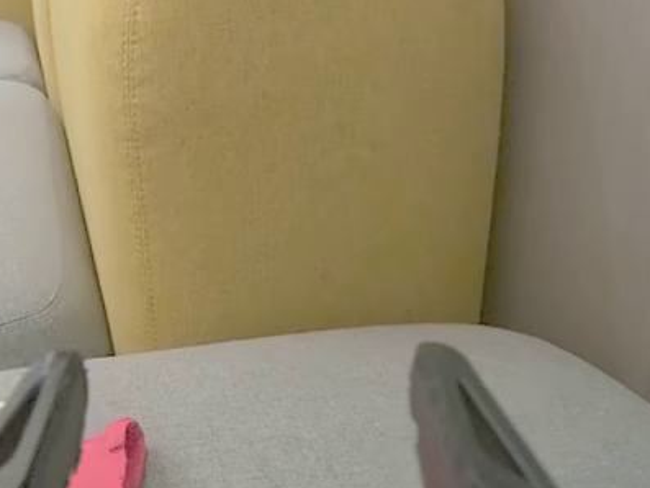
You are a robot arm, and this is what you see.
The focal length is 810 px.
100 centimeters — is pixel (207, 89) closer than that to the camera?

Yes

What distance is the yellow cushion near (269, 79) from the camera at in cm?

55.8

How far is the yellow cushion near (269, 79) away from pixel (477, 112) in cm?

16.5

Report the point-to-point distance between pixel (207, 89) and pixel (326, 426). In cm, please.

25.5

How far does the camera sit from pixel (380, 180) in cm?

60.8

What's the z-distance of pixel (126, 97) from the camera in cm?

55.6

